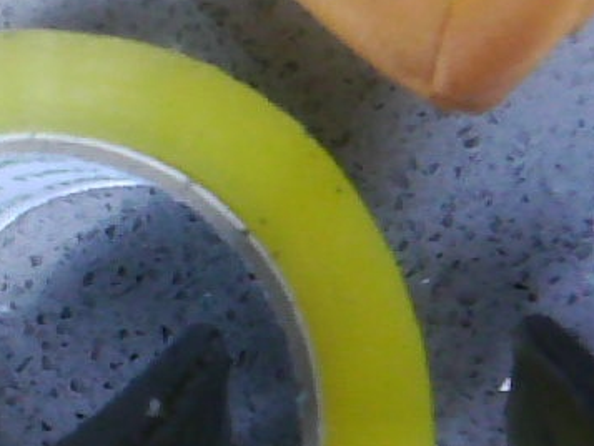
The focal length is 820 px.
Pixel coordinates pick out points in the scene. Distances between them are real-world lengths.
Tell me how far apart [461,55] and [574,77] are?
2.87 inches

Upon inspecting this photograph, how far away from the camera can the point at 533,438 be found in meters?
0.103

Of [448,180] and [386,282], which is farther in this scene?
[448,180]

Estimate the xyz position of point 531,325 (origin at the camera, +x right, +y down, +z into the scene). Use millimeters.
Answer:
(32, 14, 112)

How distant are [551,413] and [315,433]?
3.0cm

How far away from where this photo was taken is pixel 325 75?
15.9 cm

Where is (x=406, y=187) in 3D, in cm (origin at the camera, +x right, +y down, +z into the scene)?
(2.1, -0.7, 15.7)

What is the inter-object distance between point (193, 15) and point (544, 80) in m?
0.070

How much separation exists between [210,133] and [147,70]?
13 mm

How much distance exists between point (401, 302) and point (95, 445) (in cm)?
4.5

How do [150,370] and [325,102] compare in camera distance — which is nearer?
[150,370]

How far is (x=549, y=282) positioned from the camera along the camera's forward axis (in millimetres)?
154

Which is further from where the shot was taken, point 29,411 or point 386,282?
point 29,411

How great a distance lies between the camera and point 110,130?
0.113 m

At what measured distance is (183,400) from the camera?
0.095 m

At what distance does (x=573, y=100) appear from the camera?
15.6cm

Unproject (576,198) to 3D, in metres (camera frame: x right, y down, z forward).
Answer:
(0.054, -0.005, 0.155)

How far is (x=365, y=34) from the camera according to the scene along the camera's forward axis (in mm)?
96

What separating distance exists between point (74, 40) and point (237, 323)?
65mm

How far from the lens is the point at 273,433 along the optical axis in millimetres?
157

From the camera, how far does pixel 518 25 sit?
9.2 centimetres
